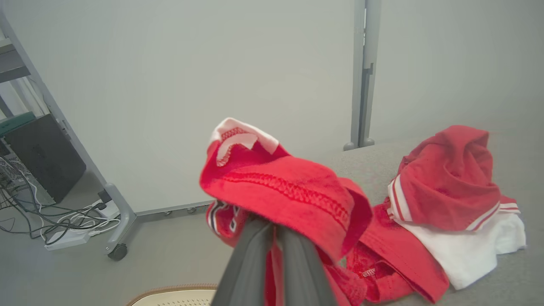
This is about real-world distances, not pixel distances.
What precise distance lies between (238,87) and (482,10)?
0.752m

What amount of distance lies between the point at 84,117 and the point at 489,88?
4.521ft

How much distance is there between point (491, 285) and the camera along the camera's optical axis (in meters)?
0.199

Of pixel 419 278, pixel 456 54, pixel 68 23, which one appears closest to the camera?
pixel 419 278

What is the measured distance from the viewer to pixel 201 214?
36.99 inches

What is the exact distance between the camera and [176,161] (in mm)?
779

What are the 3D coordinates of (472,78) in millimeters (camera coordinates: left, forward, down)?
(-671, 666, -309)

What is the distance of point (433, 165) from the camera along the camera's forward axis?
0.255 meters

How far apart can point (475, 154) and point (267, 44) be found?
0.563 meters

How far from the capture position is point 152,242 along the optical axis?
84.1 cm

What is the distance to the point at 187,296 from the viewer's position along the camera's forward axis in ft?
1.645

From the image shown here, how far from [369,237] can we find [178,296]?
479 millimetres

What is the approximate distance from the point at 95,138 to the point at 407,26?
1064mm

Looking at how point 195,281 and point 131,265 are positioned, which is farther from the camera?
point 131,265

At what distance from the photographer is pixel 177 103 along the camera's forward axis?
26.36 inches

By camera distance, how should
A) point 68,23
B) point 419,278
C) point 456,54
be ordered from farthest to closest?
point 456,54
point 68,23
point 419,278

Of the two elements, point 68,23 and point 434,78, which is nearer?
point 68,23

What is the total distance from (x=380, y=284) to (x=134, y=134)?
2.654 feet

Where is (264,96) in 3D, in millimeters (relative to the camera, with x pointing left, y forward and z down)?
(24, 679, -243)

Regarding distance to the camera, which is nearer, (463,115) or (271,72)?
(271,72)

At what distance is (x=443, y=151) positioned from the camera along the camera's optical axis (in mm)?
254

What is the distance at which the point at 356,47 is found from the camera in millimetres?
623

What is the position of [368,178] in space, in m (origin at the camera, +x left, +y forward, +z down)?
(-0.180, 0.391, 0.015)
